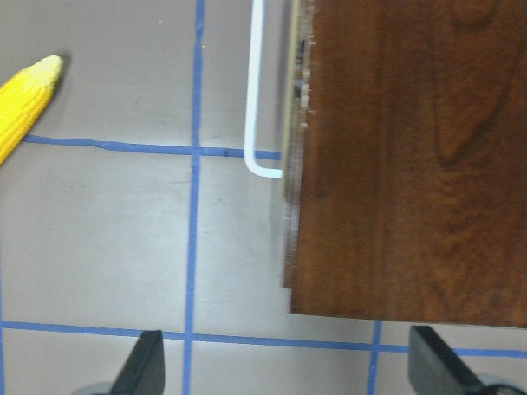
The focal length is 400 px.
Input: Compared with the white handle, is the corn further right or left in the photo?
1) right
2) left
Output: 2
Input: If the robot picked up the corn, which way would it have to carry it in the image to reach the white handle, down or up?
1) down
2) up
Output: 2
